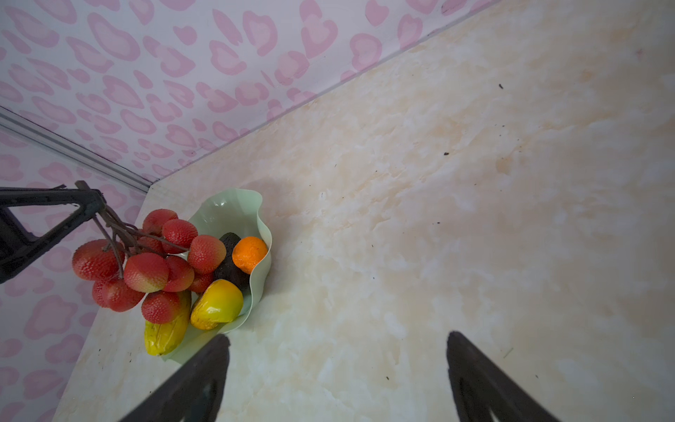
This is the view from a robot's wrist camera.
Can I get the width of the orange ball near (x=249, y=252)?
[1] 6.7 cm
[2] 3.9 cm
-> [2]
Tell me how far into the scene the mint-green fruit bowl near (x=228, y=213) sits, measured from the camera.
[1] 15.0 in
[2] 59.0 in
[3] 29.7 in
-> [1]
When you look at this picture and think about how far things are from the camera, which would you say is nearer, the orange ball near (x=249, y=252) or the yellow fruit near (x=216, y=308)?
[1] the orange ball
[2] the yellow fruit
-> [2]
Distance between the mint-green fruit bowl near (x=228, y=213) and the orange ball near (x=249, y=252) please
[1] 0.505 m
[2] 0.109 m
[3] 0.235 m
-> [2]
